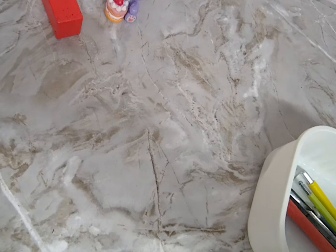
which one closer to camera, the spot at pixel (165, 246) or the spot at pixel (29, 239)?
a. the spot at pixel (165, 246)
b. the spot at pixel (29, 239)
Answer: b.
The red block at (60, 3) and the spot at pixel (29, 239): distance?
a. 47.1 cm
b. 22.4 cm
Answer: b.
Am I right that the spot at pixel (0, 122) is closer to the camera than the spot at pixel (80, 75), or not?
a. No
b. Yes
Answer: b.
